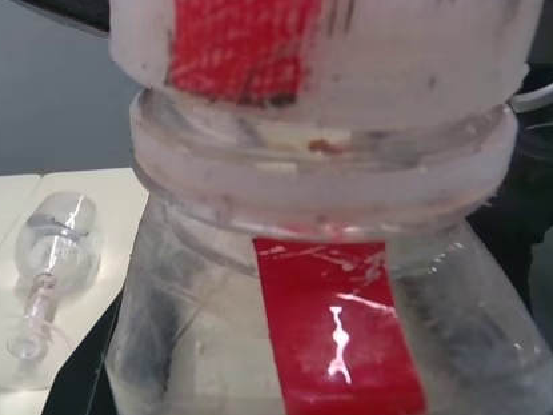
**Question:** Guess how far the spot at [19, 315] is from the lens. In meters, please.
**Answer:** 0.401

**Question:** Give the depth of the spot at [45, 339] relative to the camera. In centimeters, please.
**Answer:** 37.7

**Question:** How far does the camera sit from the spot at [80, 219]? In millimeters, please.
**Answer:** 510

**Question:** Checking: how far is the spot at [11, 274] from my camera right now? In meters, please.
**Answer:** 0.445

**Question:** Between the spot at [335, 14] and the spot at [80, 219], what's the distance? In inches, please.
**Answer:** 19.4

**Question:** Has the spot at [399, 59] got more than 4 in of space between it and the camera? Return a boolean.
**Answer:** false

